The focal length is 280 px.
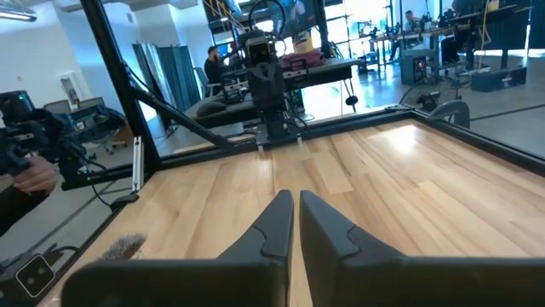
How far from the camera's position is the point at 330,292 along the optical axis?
7.2 centimetres

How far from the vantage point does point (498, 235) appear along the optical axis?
31.1cm

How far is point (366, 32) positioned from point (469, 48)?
1435mm

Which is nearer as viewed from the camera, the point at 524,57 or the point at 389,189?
the point at 389,189

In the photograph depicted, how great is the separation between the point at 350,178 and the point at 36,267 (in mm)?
499

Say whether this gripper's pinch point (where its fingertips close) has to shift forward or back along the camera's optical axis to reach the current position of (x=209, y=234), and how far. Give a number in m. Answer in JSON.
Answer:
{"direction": "forward", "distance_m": 0.327}

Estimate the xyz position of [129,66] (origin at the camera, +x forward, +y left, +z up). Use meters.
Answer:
(0.704, 0.361, 0.228)

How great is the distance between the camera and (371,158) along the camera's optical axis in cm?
56.7

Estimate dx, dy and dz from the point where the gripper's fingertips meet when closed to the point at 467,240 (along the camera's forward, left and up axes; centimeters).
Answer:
(20.6, -21.7, -7.9)

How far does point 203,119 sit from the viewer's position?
3.316 feet

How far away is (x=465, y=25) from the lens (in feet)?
12.322

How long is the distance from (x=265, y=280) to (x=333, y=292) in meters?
0.043

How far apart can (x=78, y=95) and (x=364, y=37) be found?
4.676 m

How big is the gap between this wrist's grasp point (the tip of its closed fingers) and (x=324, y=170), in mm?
461

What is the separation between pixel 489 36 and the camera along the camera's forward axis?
3687 millimetres

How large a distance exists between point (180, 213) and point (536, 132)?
295.9 cm

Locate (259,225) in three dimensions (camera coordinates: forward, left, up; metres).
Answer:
(0.074, 0.003, -0.019)

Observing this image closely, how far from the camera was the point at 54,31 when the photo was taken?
4.157 meters

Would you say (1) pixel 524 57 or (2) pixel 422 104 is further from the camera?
(1) pixel 524 57

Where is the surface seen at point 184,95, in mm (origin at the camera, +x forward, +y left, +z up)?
(5242, 1628, 1127)

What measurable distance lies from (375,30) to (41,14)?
503.1 cm

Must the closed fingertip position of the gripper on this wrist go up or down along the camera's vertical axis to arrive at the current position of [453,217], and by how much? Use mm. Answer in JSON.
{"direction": "down", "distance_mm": 62}

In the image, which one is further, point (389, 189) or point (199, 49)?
point (199, 49)

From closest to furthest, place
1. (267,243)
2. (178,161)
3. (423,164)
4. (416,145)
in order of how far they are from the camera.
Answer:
1. (267,243)
2. (423,164)
3. (416,145)
4. (178,161)

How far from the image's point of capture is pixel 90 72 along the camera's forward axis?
4.531 meters

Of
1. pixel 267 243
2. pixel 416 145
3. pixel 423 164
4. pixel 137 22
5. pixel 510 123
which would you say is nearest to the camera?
pixel 267 243

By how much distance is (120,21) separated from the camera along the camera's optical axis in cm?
456.2
